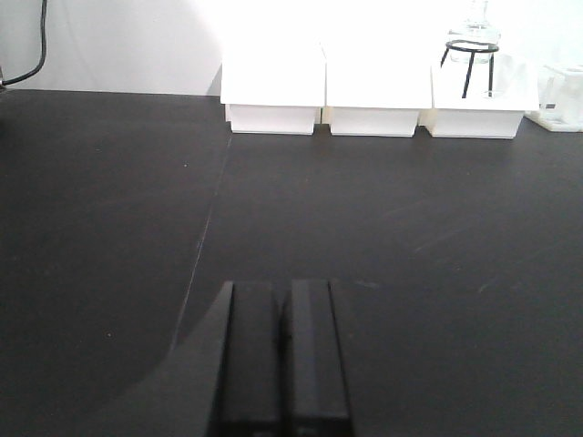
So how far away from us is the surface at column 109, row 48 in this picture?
Approximately 84.0 cm.
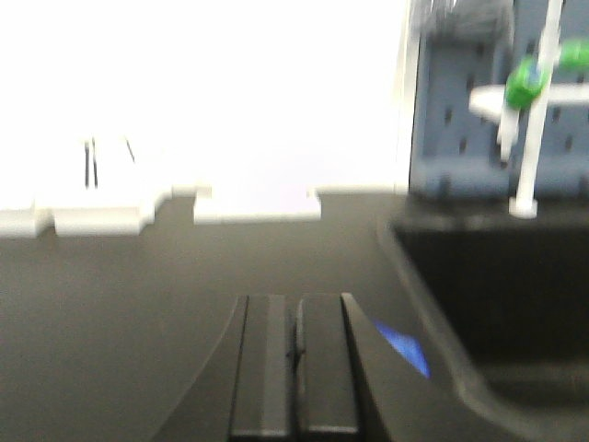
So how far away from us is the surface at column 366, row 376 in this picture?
Approximately 8.4 cm.
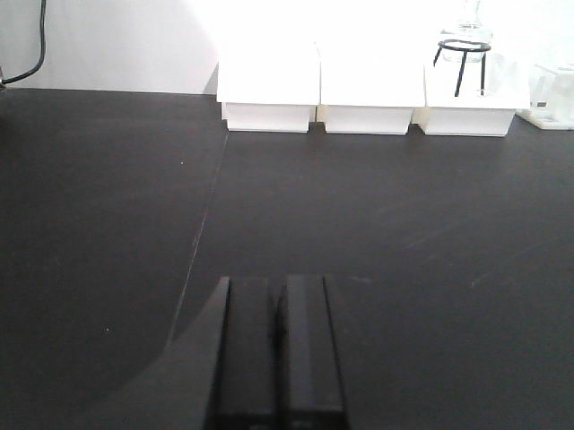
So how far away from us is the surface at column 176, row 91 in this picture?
Approximately 88.0 cm.
